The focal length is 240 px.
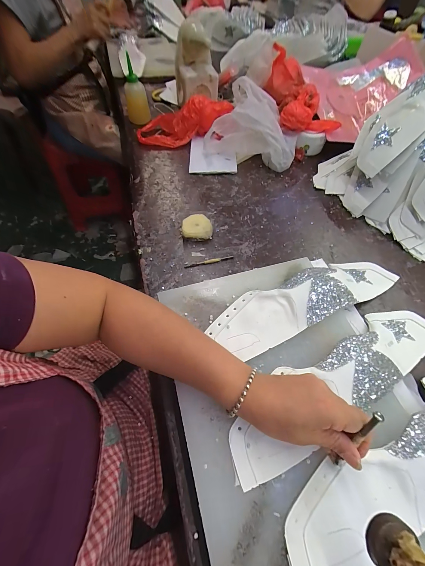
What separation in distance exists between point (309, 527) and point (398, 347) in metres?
0.272

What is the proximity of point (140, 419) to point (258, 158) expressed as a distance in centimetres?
68.2

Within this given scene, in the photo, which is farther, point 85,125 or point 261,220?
point 85,125

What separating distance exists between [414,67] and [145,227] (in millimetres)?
929

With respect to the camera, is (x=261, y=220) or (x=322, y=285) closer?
(x=322, y=285)

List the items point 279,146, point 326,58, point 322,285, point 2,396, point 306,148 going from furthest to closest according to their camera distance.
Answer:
1. point 326,58
2. point 306,148
3. point 279,146
4. point 322,285
5. point 2,396

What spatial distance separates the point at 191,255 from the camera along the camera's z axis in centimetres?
47.7

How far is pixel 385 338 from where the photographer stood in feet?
1.182

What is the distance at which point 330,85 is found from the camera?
70.9cm

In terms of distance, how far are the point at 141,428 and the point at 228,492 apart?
0.736 ft

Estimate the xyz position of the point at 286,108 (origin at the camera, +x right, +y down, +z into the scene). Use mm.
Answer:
(193, -455, 618)

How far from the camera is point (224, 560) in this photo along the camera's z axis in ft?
0.742

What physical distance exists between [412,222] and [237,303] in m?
0.435

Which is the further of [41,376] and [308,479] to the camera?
[308,479]

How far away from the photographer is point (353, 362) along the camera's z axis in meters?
0.302

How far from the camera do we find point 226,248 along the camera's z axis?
492 millimetres

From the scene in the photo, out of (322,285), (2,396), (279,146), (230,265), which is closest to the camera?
(2,396)

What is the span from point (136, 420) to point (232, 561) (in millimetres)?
250

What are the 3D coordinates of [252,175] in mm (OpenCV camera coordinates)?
(108, -289, 634)

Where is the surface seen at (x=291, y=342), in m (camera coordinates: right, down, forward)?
(0.113, 0.085, 0.338)

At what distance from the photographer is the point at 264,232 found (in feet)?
1.707

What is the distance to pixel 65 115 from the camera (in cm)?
98.7

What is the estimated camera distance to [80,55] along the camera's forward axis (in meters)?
0.900
